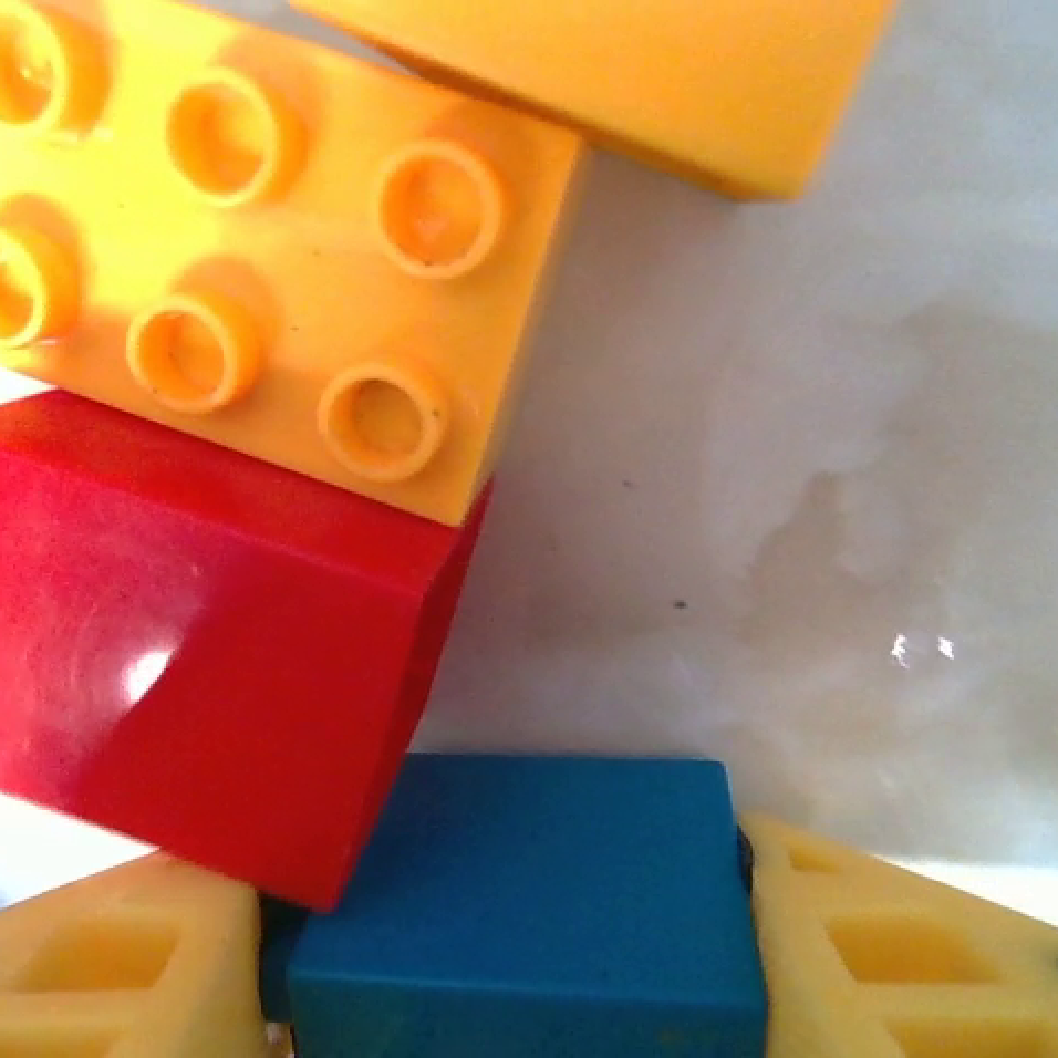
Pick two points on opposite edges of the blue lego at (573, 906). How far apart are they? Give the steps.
Actual size ≈ 3.5 cm
Edge pixels: (341, 906), (749, 906)
Size in the image = 749 - 341 = 408 px
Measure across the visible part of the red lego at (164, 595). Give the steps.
Actual size ≈ 3.3 cm
Edge pixels: (95, 822), (210, 445)
Size in the image = √((210 - 95)² + (822 - 445)²) = 394 px
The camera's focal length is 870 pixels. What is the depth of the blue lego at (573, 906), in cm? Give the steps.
Depth = focal length × actual size / size in the image = 870 × 3.5 / 408 = 7.5 cm
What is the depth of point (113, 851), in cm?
11.8
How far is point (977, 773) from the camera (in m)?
0.09
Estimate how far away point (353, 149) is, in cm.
6.2
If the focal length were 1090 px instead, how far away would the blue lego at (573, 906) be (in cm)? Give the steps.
Depth = focal length × actual size / size in the image = 1090 × 3.5 / 408 = 9.4 cm
